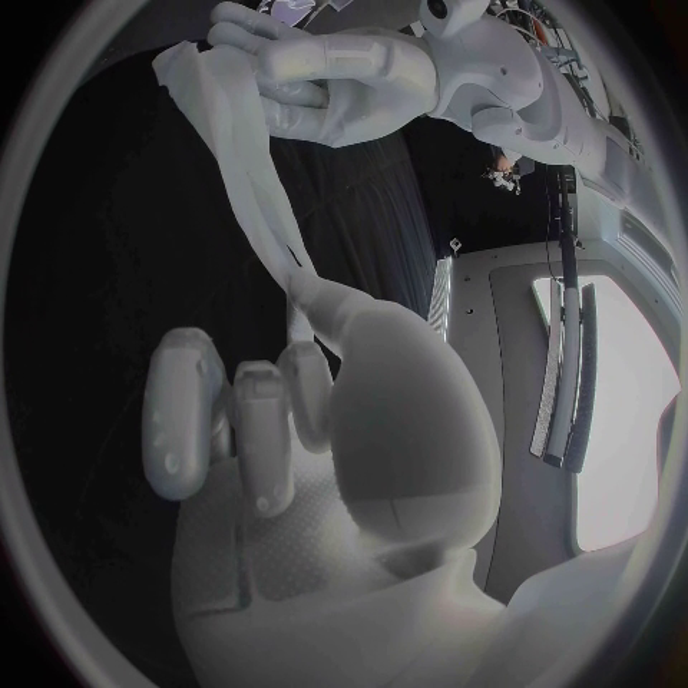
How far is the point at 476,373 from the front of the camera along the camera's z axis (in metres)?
1.281

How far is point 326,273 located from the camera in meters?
0.733
